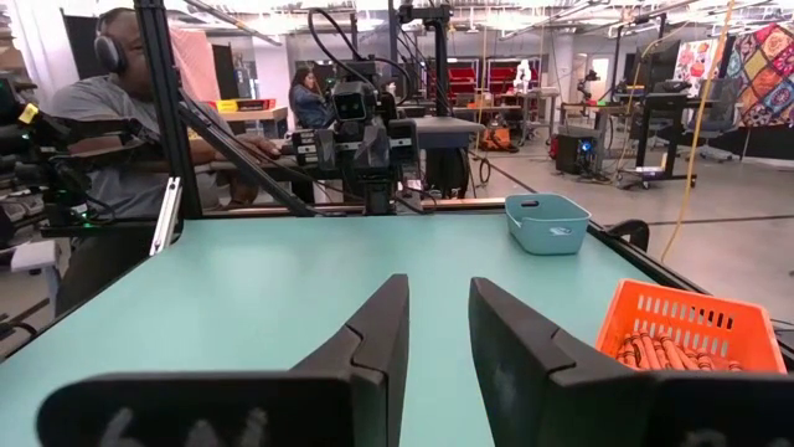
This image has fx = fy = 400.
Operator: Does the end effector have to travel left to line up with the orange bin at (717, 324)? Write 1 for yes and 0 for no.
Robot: 0
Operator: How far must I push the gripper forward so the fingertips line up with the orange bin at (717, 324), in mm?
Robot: about 219 mm
